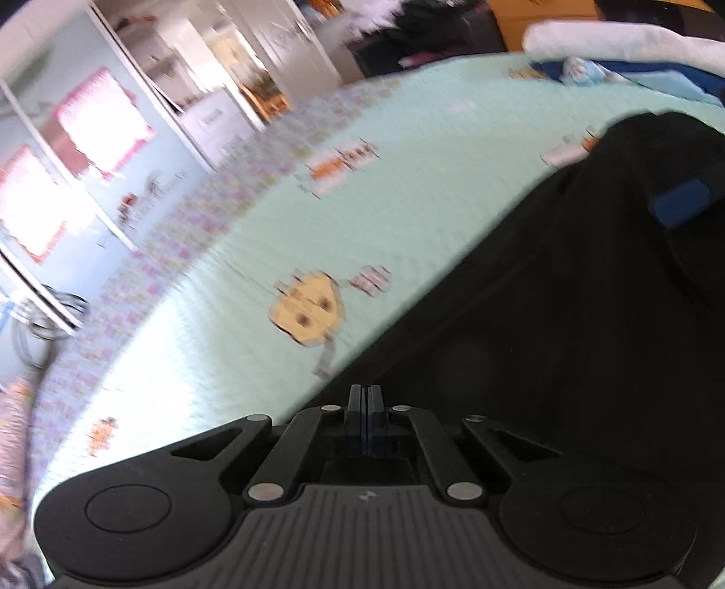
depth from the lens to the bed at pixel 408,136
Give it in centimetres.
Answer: 47.3 centimetres.
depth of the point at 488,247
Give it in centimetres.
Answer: 24.6 centimetres.
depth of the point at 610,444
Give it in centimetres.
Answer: 12.5 centimetres.
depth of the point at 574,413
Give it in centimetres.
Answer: 14.5 centimetres.
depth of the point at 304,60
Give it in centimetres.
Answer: 205.0 centimetres.
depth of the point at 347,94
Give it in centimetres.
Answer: 91.2 centimetres.
